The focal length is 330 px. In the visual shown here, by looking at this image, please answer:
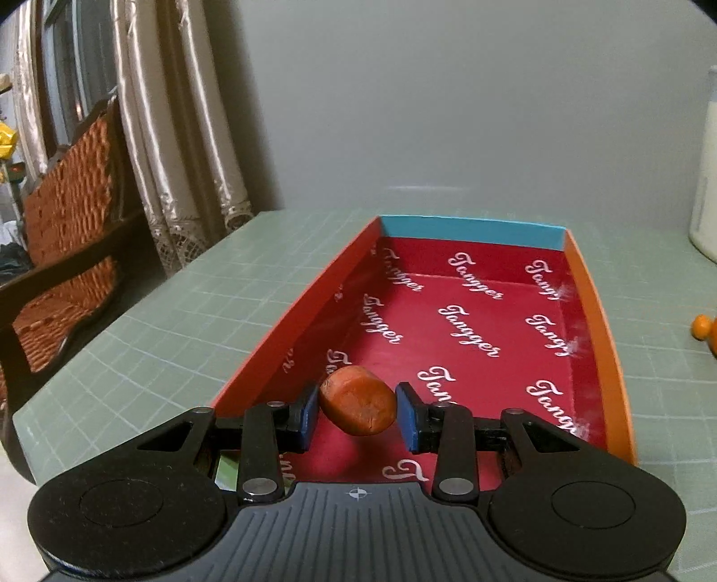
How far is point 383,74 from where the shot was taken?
42.9cm

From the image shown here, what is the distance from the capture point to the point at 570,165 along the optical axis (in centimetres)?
38.8

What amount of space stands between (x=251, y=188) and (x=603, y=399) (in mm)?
691

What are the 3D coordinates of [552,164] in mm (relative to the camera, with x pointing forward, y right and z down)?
(401, 287, -213)

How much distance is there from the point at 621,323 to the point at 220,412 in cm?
29.0

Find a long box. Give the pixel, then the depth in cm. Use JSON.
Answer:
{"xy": [304, 296], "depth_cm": 19.8}

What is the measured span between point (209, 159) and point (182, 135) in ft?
0.251

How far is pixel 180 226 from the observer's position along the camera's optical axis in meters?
0.556

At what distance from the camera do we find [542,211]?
0.445 m

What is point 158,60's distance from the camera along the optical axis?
0.404m

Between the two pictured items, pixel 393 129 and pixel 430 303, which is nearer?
pixel 430 303

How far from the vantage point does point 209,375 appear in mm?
238

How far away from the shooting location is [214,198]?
1.983 ft

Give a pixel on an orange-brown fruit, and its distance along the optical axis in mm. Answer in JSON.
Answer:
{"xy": [359, 400], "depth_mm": 136}

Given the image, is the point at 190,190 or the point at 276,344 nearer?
the point at 276,344

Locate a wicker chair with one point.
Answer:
(67, 224)

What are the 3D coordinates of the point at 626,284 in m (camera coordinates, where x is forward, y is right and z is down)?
(0.251, 0.265, -0.024)

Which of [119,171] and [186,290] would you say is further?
[119,171]

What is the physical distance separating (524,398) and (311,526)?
0.554 feet

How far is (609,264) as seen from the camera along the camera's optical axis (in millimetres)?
284
